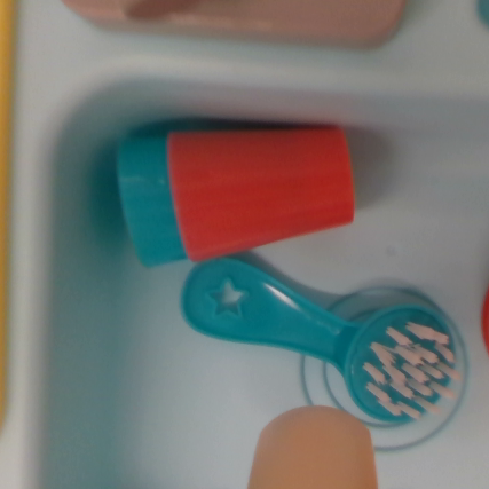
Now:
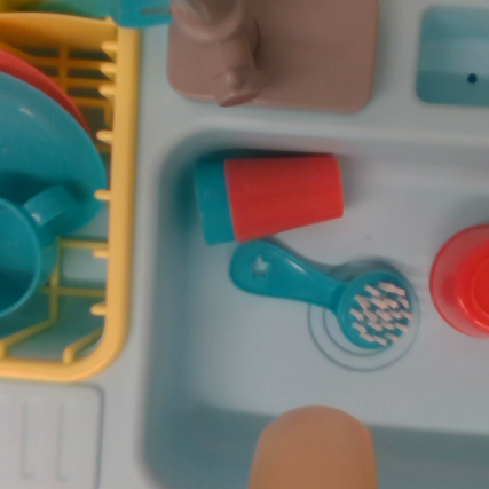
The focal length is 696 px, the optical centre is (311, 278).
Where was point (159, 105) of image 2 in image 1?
[49, 37]
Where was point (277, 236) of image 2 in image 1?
[254, 251]
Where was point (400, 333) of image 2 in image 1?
[437, 399]
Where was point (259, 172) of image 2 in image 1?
[222, 152]
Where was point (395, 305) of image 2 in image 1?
[433, 358]
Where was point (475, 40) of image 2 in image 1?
out of view
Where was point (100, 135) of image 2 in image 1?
out of view
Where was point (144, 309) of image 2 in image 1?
[30, 373]
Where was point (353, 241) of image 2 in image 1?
[368, 257]
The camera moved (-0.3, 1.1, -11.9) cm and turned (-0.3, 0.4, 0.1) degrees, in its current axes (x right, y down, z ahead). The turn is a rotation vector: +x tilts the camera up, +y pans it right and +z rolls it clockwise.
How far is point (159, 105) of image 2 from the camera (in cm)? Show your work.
Match in image 1: (49, 37)
Lens distortion: small
With the camera's turn undone = (49, 37) rotated by (0.3, -0.4, -0.1) degrees = (43, 33)
Disparity in x = 43 - 159 = -116 px
Pixels from centre = 43 - 311 = -268 px
Depth = (focal length × move right - pixels from centre × move ahead) / disparity = (696 × (-0.3) - (-268) × (-11.9)) / (-116) = (-208.8 - 3189.2) / (-116) = -3398 / (-116) = 29.3 cm
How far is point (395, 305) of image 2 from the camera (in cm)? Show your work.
Match in image 1: (433, 358)
Lens distortion: small
With the camera's turn undone = (433, 358) rotated by (0.3, -0.4, -0.1) degrees = (428, 354)
Disparity in y = 354 - 305 = 49 px
Pixels from centre = 354 - 278 = 76 px
Depth = (focal length × move down - pixels from centre × move ahead) / disparity = (696 × 1.1 - 76 × (-11.9)) / 49 = (765.6 - (-904.4)) / 49 = 1670 / 49 = 34.1 cm
